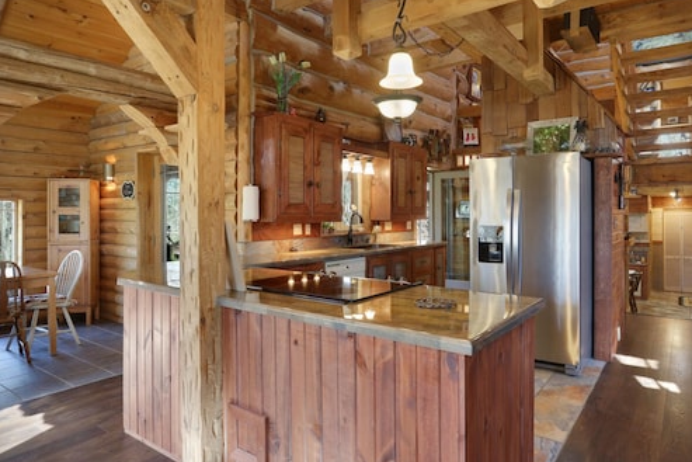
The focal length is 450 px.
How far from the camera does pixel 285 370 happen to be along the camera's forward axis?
6.77 feet

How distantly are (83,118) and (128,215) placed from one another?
1648 millimetres

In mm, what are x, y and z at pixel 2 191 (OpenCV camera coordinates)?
(-4260, -498, 5883)

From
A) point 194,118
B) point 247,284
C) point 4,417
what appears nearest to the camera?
point 194,118

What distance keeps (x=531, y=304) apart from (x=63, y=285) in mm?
5275

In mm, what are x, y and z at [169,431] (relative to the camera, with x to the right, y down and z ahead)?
(-1011, 1151, 2723)

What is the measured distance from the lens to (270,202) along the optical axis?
4.05 meters

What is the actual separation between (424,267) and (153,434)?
3598 mm

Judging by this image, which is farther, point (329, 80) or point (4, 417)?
point (329, 80)

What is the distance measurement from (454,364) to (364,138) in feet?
14.1

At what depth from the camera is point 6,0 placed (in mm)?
4450

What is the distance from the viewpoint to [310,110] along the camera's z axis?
15.8 feet

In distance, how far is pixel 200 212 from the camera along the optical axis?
221 centimetres

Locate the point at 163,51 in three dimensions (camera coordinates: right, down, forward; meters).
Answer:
(-0.81, -0.80, 2.04)

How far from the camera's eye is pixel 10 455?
2.80 meters

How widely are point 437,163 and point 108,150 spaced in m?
4.58

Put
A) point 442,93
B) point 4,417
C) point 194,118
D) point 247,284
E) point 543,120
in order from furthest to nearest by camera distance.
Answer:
1. point 442,93
2. point 543,120
3. point 4,417
4. point 247,284
5. point 194,118

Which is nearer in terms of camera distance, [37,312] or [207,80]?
[207,80]

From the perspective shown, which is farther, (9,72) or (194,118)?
(9,72)

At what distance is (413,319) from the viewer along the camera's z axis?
176 cm

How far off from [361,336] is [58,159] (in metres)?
6.12

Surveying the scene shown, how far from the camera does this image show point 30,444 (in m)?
2.92

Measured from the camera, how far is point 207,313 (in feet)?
7.44
